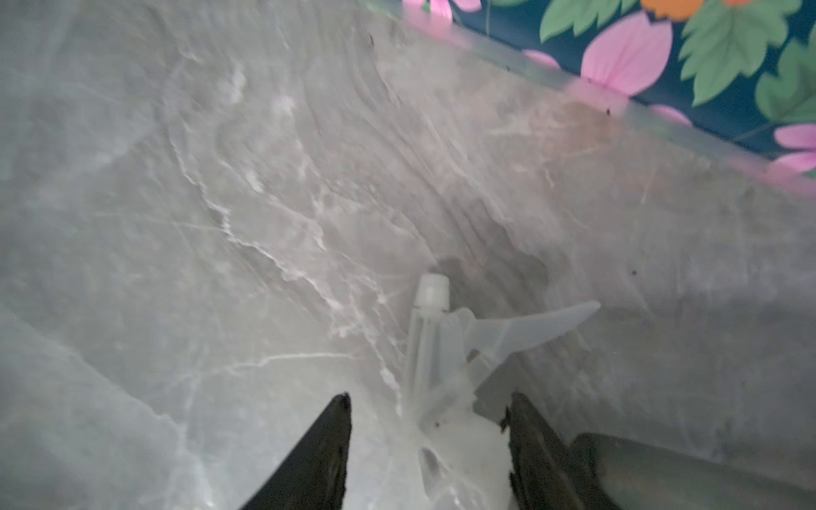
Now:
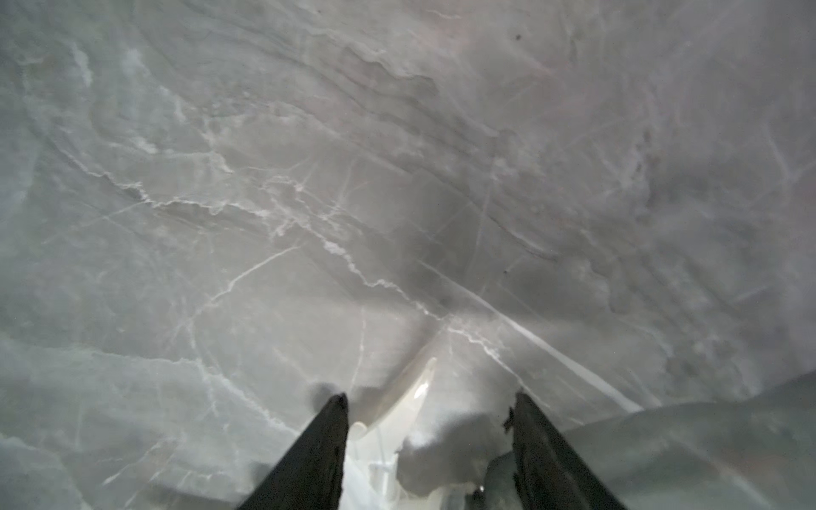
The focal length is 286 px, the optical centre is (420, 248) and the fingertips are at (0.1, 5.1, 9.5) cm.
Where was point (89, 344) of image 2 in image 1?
[74, 344]
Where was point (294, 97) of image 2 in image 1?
[415, 215]
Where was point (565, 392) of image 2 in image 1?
out of view
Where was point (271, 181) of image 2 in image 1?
[358, 278]
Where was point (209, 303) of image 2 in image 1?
[231, 368]
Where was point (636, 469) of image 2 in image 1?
out of view
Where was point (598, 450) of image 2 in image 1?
out of view
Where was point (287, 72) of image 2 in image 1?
[418, 190]
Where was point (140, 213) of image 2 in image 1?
[212, 238]
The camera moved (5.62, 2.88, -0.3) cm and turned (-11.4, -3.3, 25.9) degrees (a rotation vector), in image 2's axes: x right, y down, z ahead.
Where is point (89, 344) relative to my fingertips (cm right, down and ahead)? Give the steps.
Same point in image 1: (74, 344)
Lens distortion: small
Corrected for the turn = (74, 344) rotated by (11.4, 3.3, -25.9) degrees = (191, 398)
Shift in x = 191 - 89 = 102 px
Pixels from centre = 191 - 420 = -229 px
Depth = (focal length * move right - pixels from centre * move ahead) / shift = (286 * 5.62 - (-229) * (-0.3)) / 102 = (1607.32 - 68.7) / 102 = 1538.62 / 102 = 15.1 cm
Right of the camera ≈ -17.5 cm
Down from the camera ≈ 4.7 cm
From the fingertips = (right, down, depth) - fingertips = (-17.5, 4.7, 15.1) - (0.1, 5.1, 9.5) = (-17.6, -0.4, 5.6) cm
Would closing now pinch that exact spot? no
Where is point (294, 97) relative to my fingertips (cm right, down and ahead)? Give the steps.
Same point in image 1: (415, 215)
Lens distortion: small
Corrected for the turn = (415, 215) rotated by (11.4, 3.3, -25.9) degrees = (404, 159)
Shift in x = 404 - 294 = 110 px
Pixels from centre = 404 - 420 = -16 px
Depth = (focal length * move right - pixels from centre * move ahead) / shift = (286 * 5.62 - (-16) * (-0.3)) / 110 = (1607.32 - 4.8) / 110 = 1602.52 / 110 = 14.6 cm
Right of the camera ≈ -6.5 cm
Down from the camera ≈ -7.2 cm
From the fingertips = (right, down, depth) - fingertips = (-6.5, -7.2, 14.6) - (0.1, 5.1, 9.5) = (-6.6, -12.3, 5.1) cm
Would closing now pinch that exact spot? no
